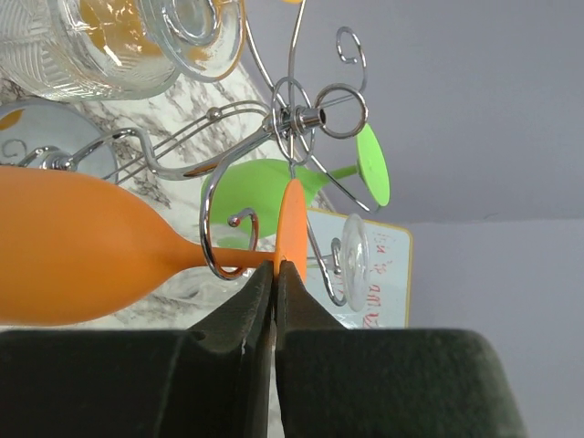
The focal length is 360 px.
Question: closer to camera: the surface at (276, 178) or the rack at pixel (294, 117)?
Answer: the rack at pixel (294, 117)

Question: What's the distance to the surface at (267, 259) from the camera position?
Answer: 15.9 centimetres

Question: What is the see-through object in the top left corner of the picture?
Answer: It is a clear piece of patterned glassware.

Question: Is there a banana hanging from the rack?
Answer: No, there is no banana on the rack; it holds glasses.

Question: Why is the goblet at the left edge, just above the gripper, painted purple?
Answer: It isn't purple; that goblet is orange.

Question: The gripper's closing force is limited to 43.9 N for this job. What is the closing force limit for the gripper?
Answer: 43.9 N

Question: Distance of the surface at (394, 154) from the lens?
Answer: 81.3 centimetres

